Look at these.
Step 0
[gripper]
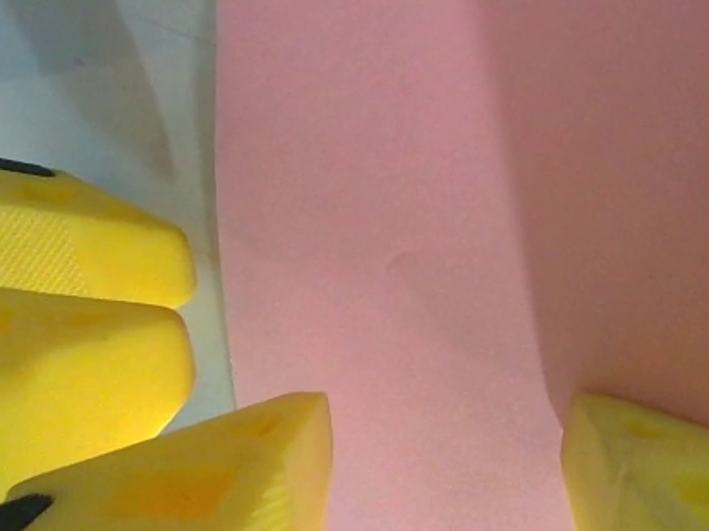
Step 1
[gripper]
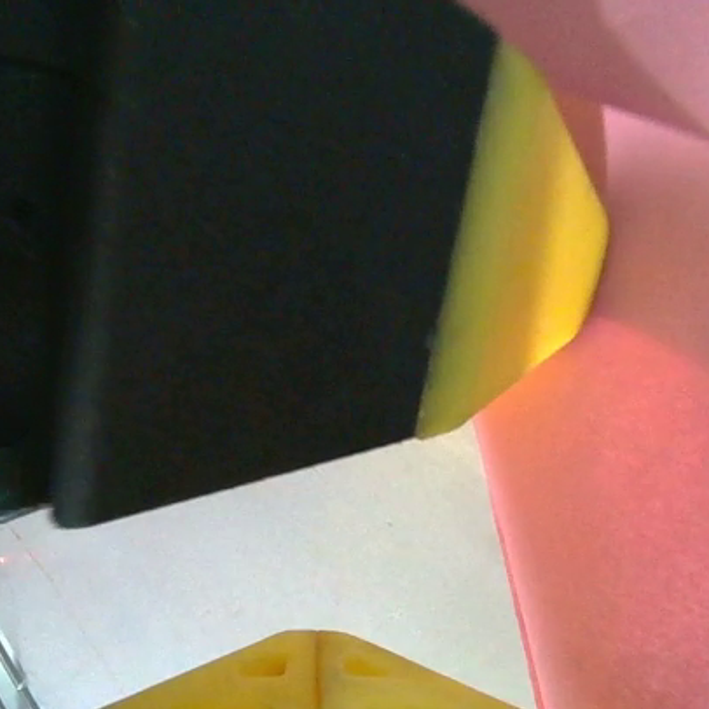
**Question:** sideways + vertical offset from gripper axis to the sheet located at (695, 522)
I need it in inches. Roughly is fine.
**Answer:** 2 right, then 1 up

